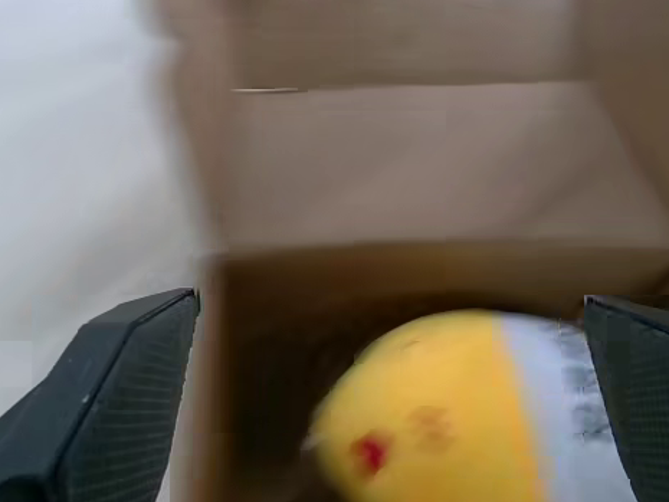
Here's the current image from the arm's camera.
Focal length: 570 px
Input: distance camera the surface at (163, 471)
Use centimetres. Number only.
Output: 8.2
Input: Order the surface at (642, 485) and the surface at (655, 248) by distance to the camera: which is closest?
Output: surface at (642, 485)
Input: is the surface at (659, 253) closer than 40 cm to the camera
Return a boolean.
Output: True
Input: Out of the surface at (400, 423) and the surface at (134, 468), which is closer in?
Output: surface at (134, 468)
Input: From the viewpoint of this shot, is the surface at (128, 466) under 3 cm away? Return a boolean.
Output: False
